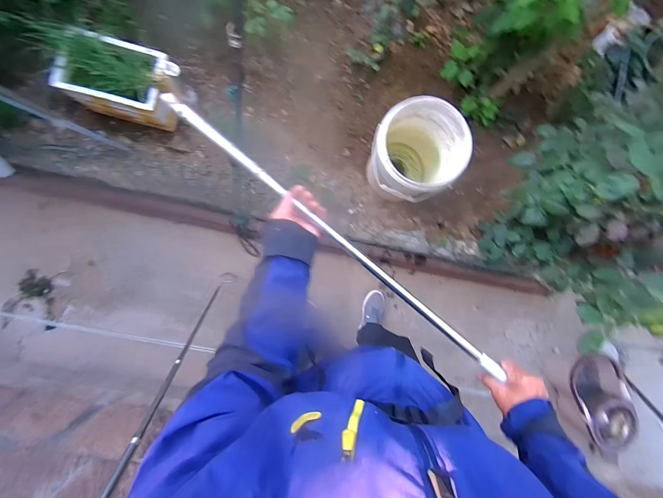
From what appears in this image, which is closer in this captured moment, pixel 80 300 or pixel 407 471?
pixel 407 471

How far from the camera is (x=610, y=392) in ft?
4.878

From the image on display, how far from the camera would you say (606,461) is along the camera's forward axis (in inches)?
60.30

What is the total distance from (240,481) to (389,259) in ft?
3.874

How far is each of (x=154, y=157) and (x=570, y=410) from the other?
235.4 cm

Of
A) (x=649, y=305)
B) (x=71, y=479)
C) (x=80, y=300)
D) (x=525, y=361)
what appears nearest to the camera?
(x=649, y=305)

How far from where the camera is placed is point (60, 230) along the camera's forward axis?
1.249m

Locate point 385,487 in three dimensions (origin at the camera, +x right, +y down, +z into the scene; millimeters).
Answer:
(35, 153, 186)

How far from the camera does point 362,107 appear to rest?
1334mm

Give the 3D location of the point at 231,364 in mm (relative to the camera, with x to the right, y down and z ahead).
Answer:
(-125, 144, 363)

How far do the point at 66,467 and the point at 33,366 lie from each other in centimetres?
59.1

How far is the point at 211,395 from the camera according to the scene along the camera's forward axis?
0.347 meters

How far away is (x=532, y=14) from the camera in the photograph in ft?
2.919

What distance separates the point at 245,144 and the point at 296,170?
9.08 inches

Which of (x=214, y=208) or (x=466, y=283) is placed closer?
(x=214, y=208)

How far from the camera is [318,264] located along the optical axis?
1499 mm

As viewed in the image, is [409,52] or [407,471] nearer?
[407,471]

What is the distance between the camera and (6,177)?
115.9cm

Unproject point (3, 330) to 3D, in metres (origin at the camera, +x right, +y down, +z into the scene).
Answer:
(-1.340, 0.332, 1.187)

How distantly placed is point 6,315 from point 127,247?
0.499 metres

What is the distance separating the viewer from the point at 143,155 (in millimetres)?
1195

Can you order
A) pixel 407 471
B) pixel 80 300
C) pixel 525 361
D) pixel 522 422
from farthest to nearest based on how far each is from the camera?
pixel 525 361 > pixel 80 300 > pixel 522 422 > pixel 407 471

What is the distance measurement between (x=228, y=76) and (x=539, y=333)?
196.7 centimetres
